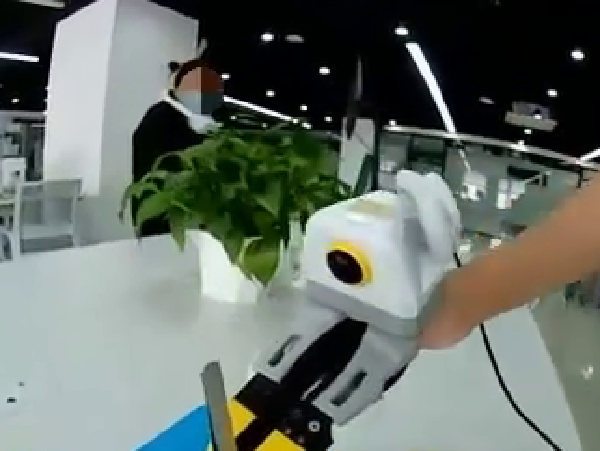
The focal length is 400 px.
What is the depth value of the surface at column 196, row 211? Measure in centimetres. About 60.1 centimetres.
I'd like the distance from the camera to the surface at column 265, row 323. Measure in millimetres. About 624 millimetres from the camera.
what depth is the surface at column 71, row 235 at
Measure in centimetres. I'd say 221.5 centimetres.
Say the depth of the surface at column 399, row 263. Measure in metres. Depth: 0.189 metres.
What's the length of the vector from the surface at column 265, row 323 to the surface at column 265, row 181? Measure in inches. 8.9 inches
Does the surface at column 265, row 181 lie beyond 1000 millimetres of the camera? nope
